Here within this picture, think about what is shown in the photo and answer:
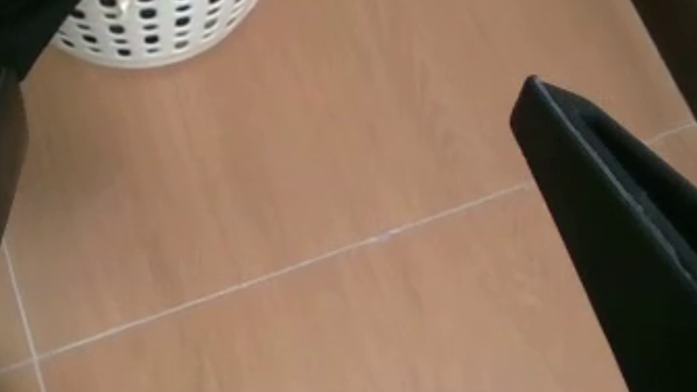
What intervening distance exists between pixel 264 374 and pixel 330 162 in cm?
24.0

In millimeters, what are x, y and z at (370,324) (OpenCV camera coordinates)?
(20, 136, 749)

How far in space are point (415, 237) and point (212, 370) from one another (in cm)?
26.4

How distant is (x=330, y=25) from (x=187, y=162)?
24.1 centimetres

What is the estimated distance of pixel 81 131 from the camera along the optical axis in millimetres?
718

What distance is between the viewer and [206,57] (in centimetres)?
76.6

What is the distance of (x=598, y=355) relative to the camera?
2.616 ft

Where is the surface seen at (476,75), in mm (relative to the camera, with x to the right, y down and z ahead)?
(149, -145, 835)

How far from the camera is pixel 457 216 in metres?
0.795

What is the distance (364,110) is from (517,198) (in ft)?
0.651

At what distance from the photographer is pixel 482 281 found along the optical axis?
786mm

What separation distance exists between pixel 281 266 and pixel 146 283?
146 millimetres

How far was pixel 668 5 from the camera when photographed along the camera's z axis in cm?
85.1

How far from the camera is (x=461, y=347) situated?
76.6 cm

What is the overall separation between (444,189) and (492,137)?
0.087 metres

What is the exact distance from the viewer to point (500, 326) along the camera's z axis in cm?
78.0

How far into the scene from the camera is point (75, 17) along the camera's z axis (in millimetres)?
571

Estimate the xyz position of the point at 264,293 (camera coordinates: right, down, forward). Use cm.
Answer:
(-9.1, 10.4, 73.0)
